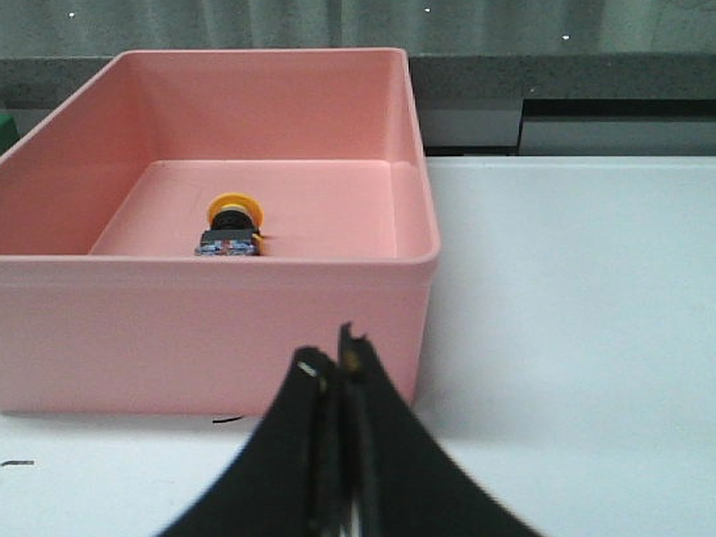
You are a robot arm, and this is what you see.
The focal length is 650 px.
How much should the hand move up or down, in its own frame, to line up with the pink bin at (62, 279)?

53 millimeters down

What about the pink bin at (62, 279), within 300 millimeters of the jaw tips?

Yes

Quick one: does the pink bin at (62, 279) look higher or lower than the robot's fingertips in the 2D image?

Higher

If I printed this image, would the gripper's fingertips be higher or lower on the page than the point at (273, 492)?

Higher

